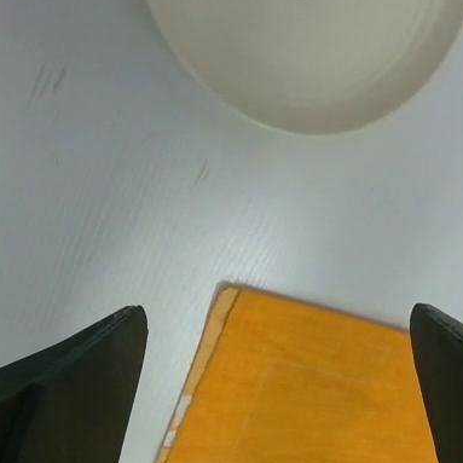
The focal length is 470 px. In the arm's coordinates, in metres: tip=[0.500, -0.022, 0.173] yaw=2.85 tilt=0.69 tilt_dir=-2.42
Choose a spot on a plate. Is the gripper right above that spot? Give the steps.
Plate: at (311, 48)
Spot straight below the gripper: (178, 221)
Error right in the picture ≈ 0.084 m
Error up in the picture ≈ 0.098 m
Picture right, in the arm's axes = (cos(yaw), sin(yaw)) = (cos(2.85), sin(2.85)) = (-0.958, 0.287)
Picture up, in the arm's axes = (-sin(yaw), cos(yaw)) = (-0.287, -0.958)
Move = error right · picture right + error up · picture up = 0.084 · (-0.958, 0.287) + 0.098 · (-0.287, -0.958) = (-0.109, -0.070) m
Goal = tip + move = (0.500, -0.022) + (-0.109, -0.070) = (0.391, -0.092) m
Distance to move = √((-0.109)² + (-0.070)²) = 0.130 m
Lined up (within 0.02 m)? 0.130 ≥ 0.02, so no
